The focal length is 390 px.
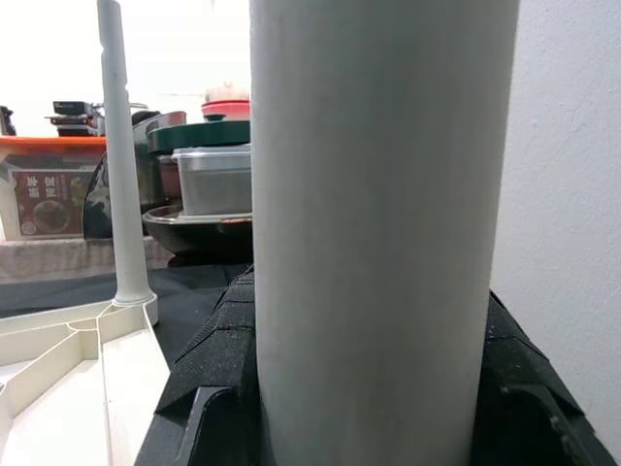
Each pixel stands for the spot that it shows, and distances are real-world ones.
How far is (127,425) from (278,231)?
321 millimetres

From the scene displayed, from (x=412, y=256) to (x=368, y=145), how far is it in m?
0.02

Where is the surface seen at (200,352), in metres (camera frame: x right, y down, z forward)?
(-0.019, 0.020, 0.063)

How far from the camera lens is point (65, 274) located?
1.00 meters

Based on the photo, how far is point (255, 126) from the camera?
6.4 centimetres

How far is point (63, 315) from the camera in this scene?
460mm

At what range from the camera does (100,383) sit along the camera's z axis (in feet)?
1.22

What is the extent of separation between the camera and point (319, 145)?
5.9 cm

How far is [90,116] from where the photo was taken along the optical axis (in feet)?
3.49

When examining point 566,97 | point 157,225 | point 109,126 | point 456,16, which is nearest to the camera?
point 456,16

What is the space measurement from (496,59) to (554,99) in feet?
1.11

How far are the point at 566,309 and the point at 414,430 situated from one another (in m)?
0.35

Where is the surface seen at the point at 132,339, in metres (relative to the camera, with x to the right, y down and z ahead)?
(-0.220, 0.130, 0.460)

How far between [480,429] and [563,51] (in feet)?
1.20

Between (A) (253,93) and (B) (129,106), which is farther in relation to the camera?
(B) (129,106)

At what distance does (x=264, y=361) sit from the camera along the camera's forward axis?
0.06 metres

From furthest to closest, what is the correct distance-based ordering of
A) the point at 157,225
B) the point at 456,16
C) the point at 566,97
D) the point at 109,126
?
the point at 157,225 → the point at 109,126 → the point at 566,97 → the point at 456,16

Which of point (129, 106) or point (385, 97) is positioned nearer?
point (385, 97)

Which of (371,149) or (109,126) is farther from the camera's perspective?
(109,126)

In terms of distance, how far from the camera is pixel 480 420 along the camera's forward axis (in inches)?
2.45

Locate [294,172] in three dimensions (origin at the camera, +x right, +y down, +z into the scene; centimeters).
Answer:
(-0.3, -0.9, 6.0)

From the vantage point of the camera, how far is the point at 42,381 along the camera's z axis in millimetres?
361

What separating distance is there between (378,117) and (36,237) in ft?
3.89
